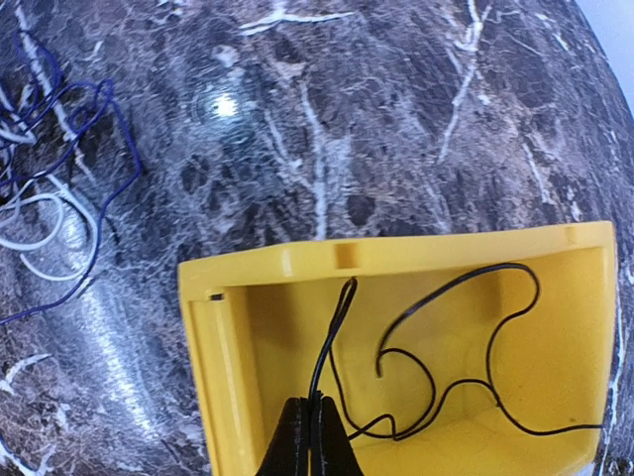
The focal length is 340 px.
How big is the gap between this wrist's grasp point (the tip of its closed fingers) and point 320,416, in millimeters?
16

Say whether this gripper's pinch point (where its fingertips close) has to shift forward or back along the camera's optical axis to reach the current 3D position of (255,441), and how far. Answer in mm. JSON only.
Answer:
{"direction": "forward", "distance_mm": 21}

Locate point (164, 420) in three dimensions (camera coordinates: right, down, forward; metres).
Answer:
(-0.074, 0.095, 0.149)

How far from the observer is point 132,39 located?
0.515 ft

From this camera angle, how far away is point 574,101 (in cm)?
20.3

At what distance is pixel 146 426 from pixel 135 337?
0.165 feet

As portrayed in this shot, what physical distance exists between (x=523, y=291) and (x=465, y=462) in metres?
0.10

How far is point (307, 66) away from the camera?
0.17 metres

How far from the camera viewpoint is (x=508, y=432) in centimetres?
14.1

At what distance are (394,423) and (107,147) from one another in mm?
214

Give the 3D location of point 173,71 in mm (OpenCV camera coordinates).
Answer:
(-73, -90, 160)

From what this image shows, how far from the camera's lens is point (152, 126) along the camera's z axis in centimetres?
15.7

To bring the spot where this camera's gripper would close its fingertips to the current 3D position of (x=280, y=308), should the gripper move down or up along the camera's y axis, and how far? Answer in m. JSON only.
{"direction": "up", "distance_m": 0.018}

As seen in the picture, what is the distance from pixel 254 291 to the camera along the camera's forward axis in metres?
0.16

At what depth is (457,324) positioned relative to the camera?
17.2 cm

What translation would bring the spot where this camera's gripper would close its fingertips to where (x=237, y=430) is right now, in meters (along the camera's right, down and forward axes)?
(-0.027, 0.020, 0.019)

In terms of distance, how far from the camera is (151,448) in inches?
5.75

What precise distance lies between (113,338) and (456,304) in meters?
0.18

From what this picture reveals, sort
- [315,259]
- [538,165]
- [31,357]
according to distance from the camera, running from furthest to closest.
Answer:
[538,165] > [31,357] > [315,259]

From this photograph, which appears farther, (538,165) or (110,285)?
(538,165)

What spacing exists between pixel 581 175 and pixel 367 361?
21.3cm

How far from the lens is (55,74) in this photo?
148 mm

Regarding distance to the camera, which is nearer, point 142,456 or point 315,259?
point 315,259

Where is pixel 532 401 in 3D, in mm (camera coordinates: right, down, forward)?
(121, 87, 140)

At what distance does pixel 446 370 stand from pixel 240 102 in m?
0.18

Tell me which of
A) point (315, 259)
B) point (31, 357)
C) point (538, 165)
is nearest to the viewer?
point (315, 259)
